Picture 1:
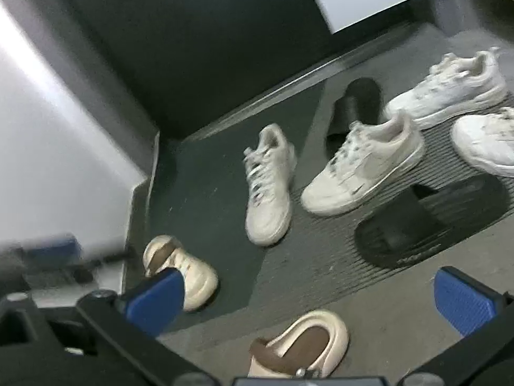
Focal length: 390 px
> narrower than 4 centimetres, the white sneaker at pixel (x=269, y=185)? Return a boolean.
false
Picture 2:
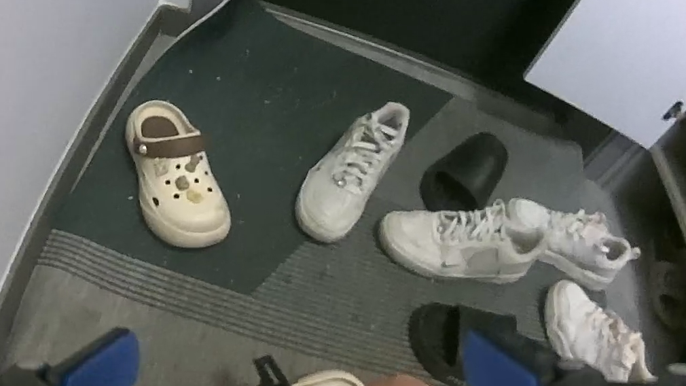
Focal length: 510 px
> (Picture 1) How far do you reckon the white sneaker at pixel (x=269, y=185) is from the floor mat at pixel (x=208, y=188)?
28.4 centimetres
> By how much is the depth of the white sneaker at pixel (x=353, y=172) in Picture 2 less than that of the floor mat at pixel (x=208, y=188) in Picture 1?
28.4 centimetres
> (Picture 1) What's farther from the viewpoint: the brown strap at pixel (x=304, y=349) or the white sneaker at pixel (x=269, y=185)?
the white sneaker
